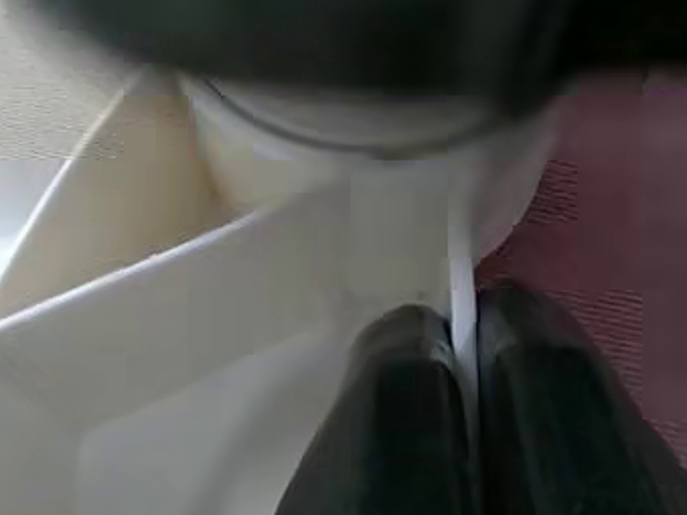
Q: Which one is closer to the lens, the point at column 292, row 325 or the point at column 507, row 436, in this image?
A: the point at column 507, row 436
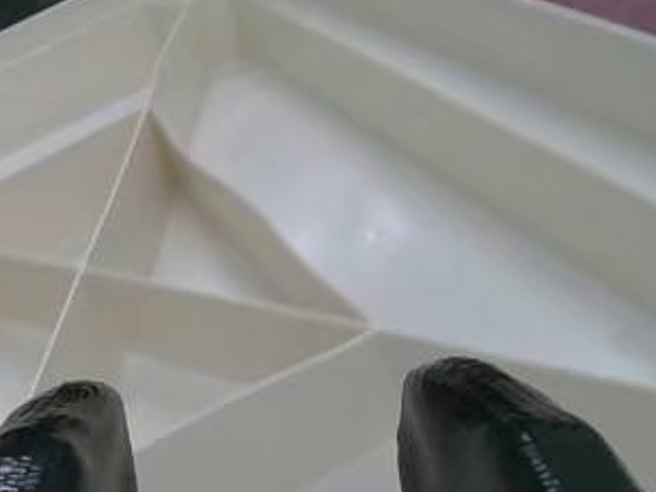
Q: Which one is closer to the lens, the point at column 102, row 404 or the point at column 568, row 277, in this image?
A: the point at column 102, row 404
